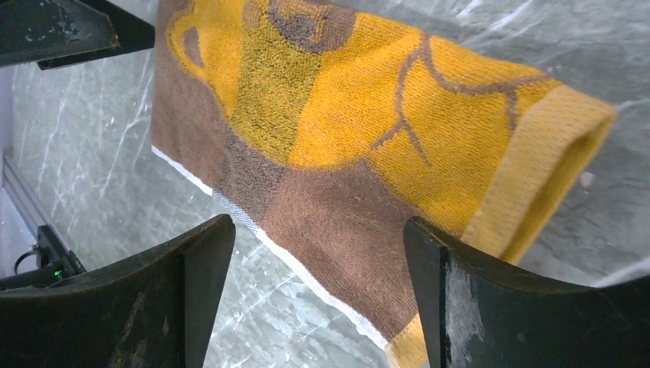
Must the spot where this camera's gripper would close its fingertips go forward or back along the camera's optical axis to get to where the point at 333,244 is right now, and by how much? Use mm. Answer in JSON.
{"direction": "forward", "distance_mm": 24}

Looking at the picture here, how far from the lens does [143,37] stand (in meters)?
0.22

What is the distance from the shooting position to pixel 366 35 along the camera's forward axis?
14.3cm

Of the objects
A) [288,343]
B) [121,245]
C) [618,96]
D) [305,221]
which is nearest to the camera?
[618,96]

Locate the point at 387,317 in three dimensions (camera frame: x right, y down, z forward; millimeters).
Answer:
(27, 65, 159)

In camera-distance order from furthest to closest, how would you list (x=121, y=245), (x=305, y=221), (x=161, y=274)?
(x=121, y=245) → (x=305, y=221) → (x=161, y=274)

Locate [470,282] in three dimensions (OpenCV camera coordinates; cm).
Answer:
(3.3, 2.4, 7.9)

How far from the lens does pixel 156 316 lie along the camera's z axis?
0.08 meters

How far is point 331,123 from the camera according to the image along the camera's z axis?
164mm

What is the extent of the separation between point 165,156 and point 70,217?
28.3 cm

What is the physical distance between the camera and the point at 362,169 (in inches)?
6.21

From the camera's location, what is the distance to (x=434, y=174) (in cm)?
13.6

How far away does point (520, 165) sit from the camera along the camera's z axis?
113mm

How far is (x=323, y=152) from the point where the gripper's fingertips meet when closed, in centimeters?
4.0

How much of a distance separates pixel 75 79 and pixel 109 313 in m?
0.41

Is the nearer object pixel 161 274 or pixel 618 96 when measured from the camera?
pixel 161 274

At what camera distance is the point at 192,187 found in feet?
0.86

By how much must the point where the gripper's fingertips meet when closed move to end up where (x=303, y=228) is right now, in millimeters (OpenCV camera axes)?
(-10, 7, 33)

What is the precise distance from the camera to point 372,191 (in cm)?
15.7

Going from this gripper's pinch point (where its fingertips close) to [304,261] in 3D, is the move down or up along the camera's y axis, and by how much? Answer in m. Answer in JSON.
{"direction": "down", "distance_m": 0.024}

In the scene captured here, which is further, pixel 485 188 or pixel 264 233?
pixel 264 233

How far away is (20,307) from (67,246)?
1.640 feet

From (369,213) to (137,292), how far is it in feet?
0.35

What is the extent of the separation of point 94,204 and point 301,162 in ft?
1.06

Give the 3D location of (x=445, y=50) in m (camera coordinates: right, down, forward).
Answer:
(0.043, -0.049, 0.124)

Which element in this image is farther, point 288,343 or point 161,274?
point 288,343

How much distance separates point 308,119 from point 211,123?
0.07 m
